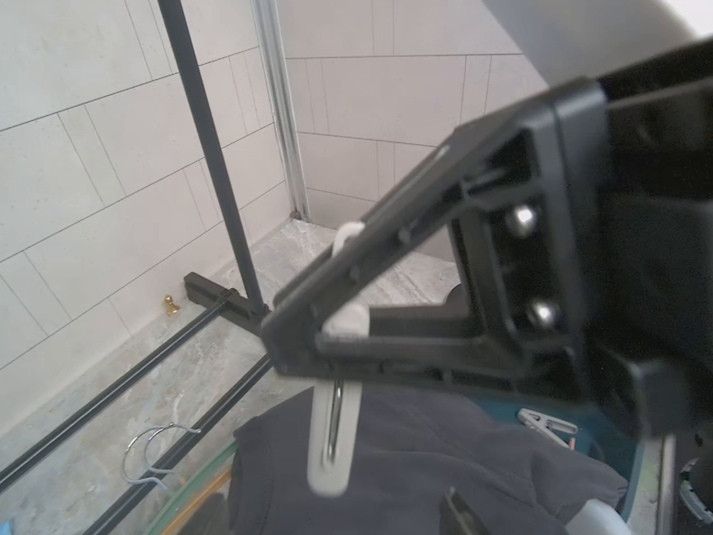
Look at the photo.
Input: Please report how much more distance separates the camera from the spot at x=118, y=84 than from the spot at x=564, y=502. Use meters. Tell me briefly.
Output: Roughly 0.259 m farther from the camera.
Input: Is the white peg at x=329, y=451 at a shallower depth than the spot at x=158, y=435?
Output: Yes
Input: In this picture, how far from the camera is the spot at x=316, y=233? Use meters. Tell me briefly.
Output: It's about 0.811 m away.
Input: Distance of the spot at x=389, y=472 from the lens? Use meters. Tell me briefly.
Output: It's 0.279 m away.
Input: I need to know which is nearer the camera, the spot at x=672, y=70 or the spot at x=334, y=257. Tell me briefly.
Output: The nearer one is the spot at x=672, y=70.
